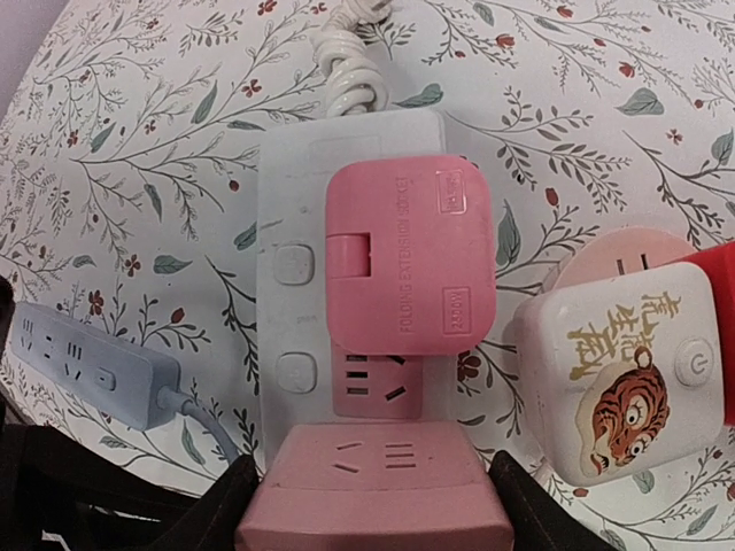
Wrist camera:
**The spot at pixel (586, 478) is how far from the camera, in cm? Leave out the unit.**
8.3

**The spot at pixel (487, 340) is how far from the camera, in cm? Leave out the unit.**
17.7

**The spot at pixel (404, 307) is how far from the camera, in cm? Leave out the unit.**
11.7

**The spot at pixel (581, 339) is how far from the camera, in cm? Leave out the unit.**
8.9

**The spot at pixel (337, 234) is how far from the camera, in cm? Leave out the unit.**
12.6

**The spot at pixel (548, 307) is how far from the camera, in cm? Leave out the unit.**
9.6

